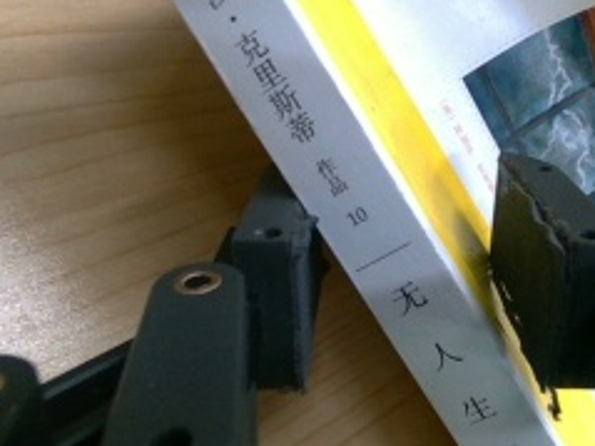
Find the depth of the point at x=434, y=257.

Roughly 7.9 cm from the viewpoint.

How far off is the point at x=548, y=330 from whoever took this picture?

Approximately 7.3 cm.

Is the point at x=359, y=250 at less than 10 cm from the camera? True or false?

true

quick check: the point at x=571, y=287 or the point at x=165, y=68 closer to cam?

It looks like the point at x=571, y=287 is nearer.

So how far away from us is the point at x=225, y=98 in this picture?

14.5 cm from the camera.

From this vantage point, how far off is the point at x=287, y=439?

Roughly 11.0 cm.

